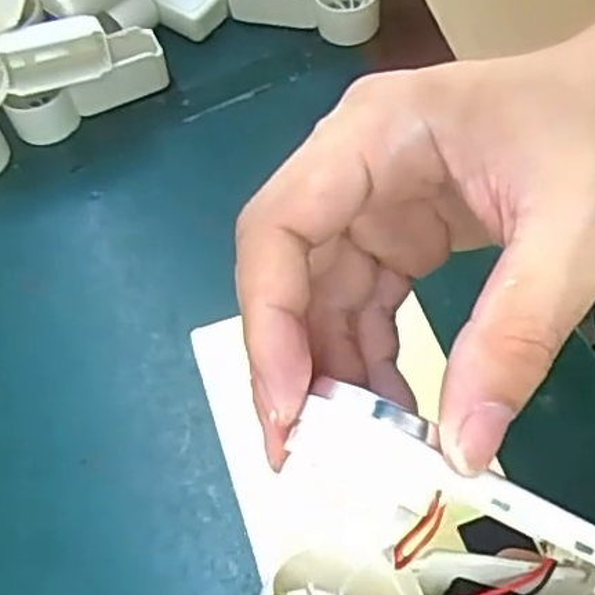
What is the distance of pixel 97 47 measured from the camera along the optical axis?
429 mm

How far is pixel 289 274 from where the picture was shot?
0.186 metres

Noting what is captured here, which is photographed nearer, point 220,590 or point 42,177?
point 220,590

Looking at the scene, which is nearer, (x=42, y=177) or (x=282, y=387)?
(x=282, y=387)

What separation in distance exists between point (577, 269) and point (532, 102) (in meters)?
0.044

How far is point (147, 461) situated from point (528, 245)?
8.68 inches

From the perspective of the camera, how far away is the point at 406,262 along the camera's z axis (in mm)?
238

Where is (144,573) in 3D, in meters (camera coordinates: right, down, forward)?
(-0.060, 0.108, 0.328)

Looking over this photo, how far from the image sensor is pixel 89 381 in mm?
377

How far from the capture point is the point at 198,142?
0.443m

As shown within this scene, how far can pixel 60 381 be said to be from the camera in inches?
14.95

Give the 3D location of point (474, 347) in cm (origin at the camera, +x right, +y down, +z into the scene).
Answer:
(4.0, 1.1, 18.2)

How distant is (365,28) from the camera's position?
45.7 cm

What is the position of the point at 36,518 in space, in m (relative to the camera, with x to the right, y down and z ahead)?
(-0.109, 0.091, 0.345)

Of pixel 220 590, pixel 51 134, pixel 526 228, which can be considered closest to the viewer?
pixel 526 228

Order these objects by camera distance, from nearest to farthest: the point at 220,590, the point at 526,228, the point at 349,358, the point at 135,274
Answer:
the point at 526,228 < the point at 349,358 < the point at 220,590 < the point at 135,274

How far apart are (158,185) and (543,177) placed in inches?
10.97

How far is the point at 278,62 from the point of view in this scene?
46.4 centimetres

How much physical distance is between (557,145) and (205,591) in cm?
22.6

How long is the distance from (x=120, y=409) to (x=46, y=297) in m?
0.078

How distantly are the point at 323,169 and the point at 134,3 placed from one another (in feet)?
1.062

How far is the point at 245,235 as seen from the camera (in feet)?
0.612
